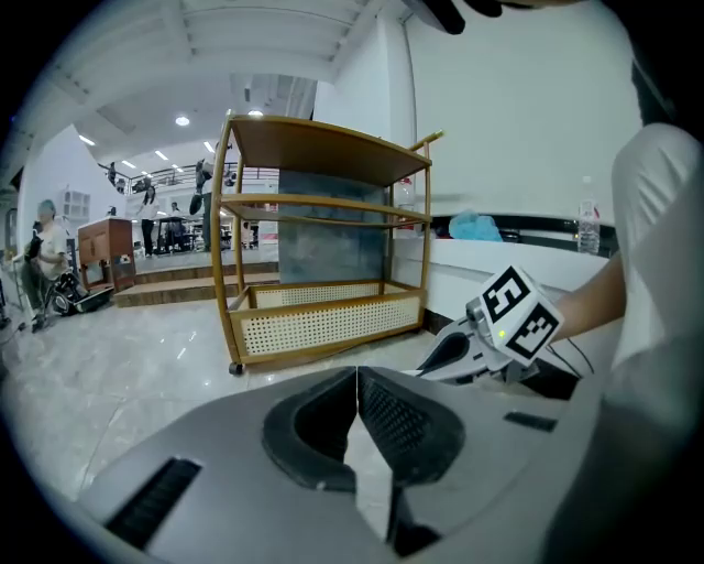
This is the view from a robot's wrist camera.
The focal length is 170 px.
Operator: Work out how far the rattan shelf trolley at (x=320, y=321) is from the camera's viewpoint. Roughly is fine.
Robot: Approx. 443 millimetres
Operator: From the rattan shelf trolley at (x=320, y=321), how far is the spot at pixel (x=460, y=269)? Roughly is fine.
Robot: Approx. 493 millimetres
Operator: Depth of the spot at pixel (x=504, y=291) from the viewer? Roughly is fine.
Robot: Approx. 138 millimetres
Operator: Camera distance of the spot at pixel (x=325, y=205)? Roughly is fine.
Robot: Approx. 388 millimetres
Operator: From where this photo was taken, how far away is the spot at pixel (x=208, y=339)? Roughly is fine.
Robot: Approx. 520 millimetres
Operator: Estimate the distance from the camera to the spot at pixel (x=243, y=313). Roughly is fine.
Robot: Approx. 356 millimetres
